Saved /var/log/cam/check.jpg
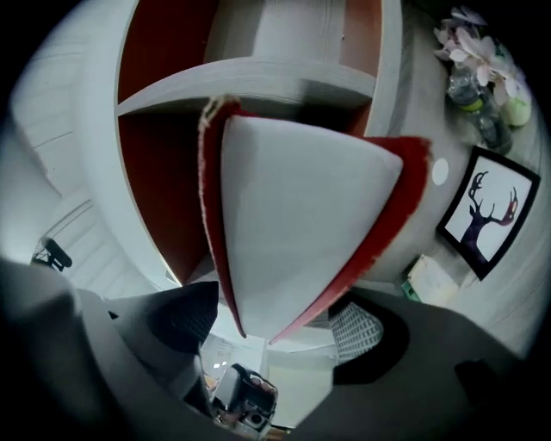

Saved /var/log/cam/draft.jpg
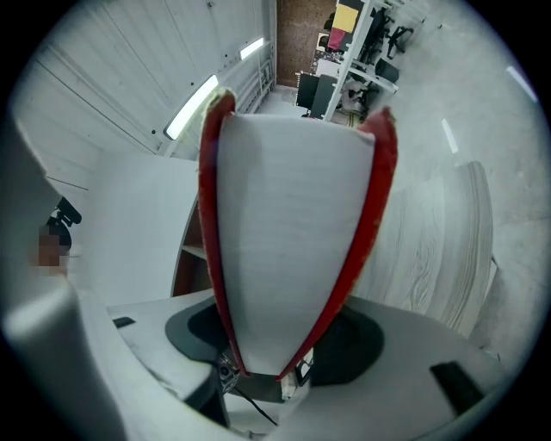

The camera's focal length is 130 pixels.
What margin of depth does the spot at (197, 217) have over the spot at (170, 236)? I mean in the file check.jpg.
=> It's 6.4 centimeters farther away.
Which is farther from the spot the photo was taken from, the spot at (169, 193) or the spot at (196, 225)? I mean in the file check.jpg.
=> Looks like the spot at (196, 225).
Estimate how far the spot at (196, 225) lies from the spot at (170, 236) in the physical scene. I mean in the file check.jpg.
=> Somewhere around 6.9 centimeters.
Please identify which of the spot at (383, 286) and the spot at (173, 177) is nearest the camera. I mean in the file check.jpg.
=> Looks like the spot at (173, 177).
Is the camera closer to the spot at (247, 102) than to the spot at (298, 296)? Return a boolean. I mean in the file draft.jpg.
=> False
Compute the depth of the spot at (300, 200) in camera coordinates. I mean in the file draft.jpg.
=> Estimated at 4.8 centimeters.
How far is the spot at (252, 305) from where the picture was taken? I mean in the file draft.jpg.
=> About 6.7 centimeters.
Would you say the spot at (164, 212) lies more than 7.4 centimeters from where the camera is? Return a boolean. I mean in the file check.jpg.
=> True
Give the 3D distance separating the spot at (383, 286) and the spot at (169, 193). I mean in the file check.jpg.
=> About 50.8 centimeters, straight-line.
